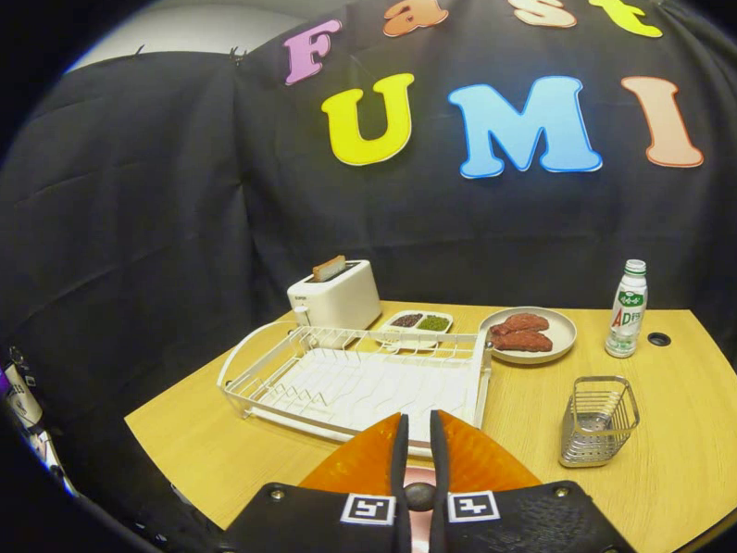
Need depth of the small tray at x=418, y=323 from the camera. Around 70.9 cm.
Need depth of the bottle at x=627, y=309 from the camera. Around 36.9 cm.
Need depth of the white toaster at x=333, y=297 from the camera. Around 65.1 cm.
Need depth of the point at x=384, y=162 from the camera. Around 80.9 cm.
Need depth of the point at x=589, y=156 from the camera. Around 51.4 cm.
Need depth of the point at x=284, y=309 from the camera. Around 117.0 cm.
